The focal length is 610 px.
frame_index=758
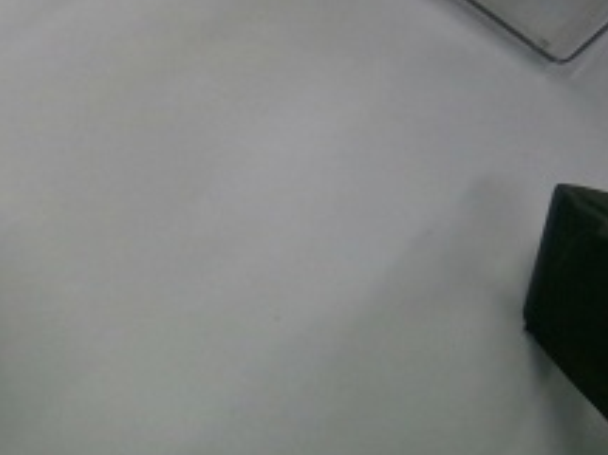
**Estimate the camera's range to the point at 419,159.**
11.3 cm.

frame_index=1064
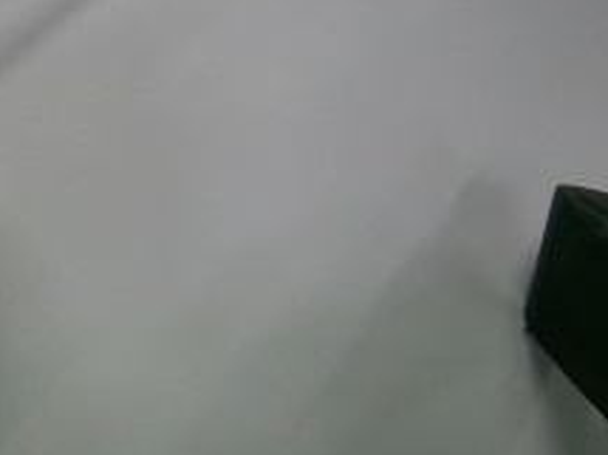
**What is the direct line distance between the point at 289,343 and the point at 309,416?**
1.1 cm.

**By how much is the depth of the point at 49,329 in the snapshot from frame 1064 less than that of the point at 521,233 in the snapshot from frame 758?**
2.1 cm.

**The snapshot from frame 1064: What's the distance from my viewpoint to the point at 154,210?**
10.1 cm.

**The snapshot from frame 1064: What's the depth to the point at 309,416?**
9.4 cm.

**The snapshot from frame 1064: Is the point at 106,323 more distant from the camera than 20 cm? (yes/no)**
No.

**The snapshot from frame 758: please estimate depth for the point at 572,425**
10.0 cm.

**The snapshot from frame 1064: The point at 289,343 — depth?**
9.7 cm.

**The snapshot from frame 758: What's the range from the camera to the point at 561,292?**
8.8 cm.

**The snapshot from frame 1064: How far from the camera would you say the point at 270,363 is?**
9.6 cm.

